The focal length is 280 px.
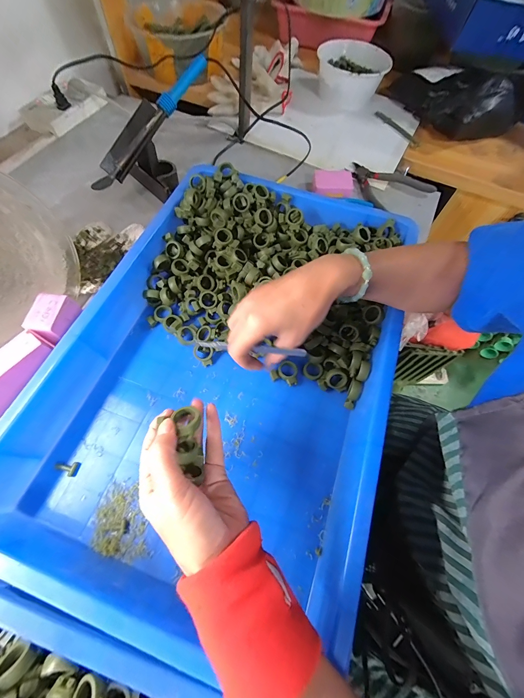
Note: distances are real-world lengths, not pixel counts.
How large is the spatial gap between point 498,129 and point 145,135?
0.785 metres

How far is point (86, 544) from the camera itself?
0.296 metres

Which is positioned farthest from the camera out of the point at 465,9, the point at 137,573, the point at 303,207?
the point at 465,9

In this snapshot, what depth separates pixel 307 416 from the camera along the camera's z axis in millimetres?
368

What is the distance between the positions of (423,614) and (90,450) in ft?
1.416

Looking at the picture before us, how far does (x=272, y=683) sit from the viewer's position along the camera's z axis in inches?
6.75

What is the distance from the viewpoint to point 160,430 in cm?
23.4

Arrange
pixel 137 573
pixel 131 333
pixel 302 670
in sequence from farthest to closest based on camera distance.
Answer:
pixel 131 333, pixel 137 573, pixel 302 670

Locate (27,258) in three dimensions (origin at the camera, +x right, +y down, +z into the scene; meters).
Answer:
(-0.333, -0.128, 0.396)

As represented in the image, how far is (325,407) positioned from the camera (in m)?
0.373

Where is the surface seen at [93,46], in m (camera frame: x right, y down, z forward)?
(-0.426, -0.765, 0.705)

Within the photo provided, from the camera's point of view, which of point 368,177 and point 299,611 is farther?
point 368,177

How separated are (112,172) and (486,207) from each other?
2.552ft

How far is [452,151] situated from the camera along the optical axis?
63.3cm

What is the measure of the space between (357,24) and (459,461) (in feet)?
3.552

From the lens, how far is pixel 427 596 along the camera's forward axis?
0.329m

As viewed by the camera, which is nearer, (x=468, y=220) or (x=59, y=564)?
(x=59, y=564)

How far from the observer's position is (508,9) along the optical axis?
541 millimetres

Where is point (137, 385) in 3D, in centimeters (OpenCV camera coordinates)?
(-16.8, 5.0, 37.9)

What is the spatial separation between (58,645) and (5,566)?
0.077m

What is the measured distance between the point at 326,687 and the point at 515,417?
0.228m

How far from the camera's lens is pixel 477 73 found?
2.281ft

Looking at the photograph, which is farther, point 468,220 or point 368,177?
point 468,220
